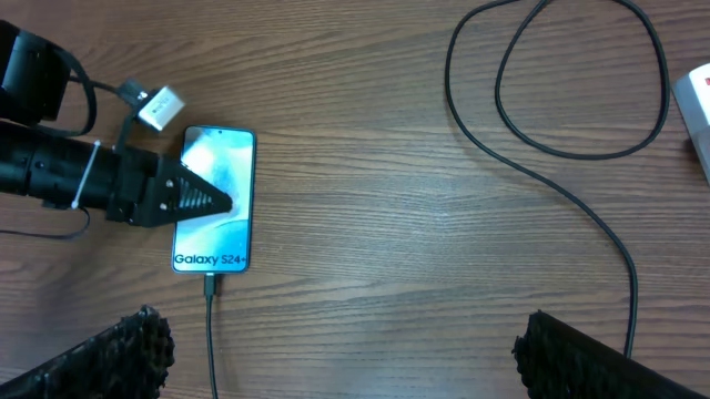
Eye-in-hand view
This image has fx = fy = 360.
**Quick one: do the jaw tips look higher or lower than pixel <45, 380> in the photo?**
Higher

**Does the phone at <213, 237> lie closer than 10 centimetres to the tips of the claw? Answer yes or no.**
No

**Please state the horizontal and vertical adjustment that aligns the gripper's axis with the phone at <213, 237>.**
Left: 15.0 centimetres and down: 12.8 centimetres

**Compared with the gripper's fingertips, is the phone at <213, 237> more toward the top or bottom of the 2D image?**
Top

